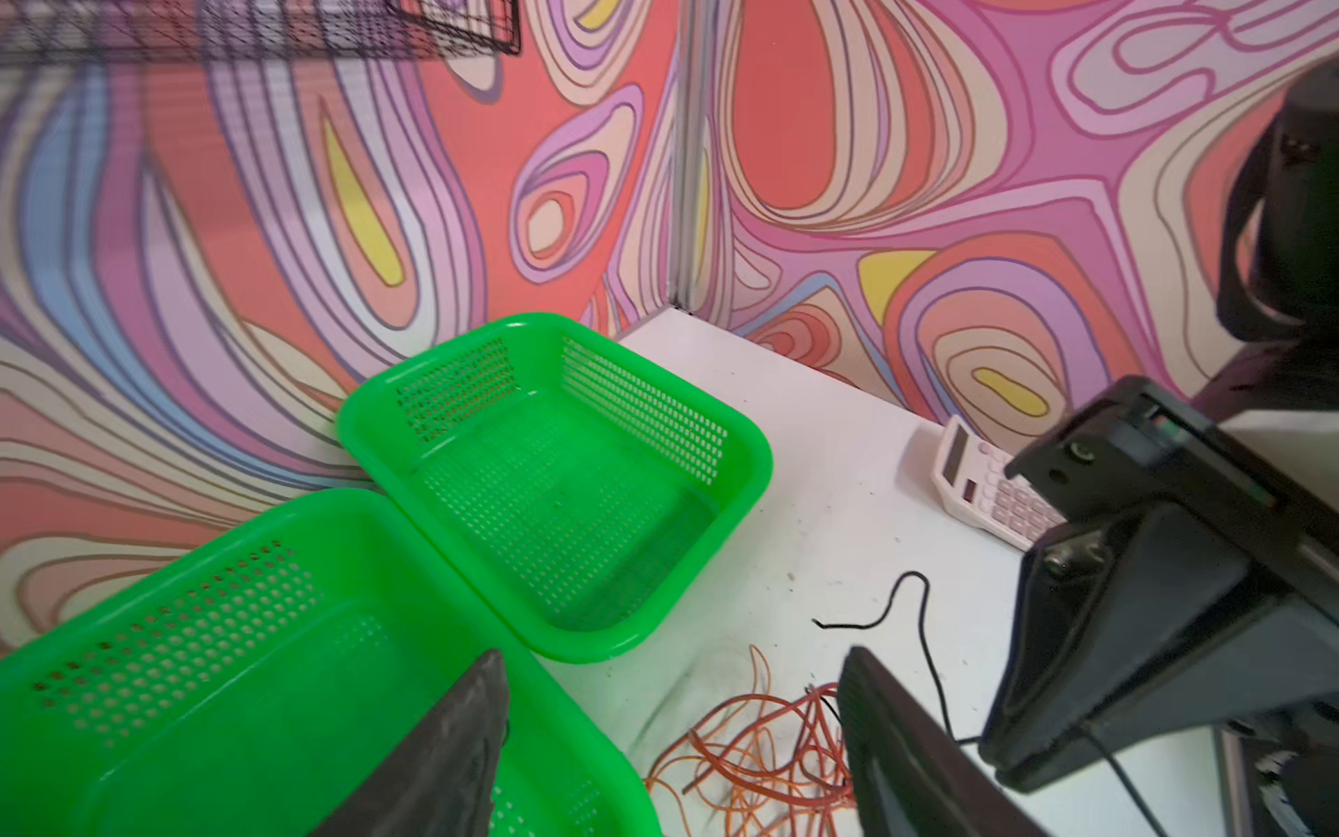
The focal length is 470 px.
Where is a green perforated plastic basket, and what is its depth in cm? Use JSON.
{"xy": [579, 478], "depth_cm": 51.5}
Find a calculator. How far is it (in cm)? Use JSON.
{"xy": [992, 501], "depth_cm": 49.8}
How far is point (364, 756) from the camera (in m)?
0.325
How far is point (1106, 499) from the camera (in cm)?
14.5
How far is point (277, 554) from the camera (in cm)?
35.6
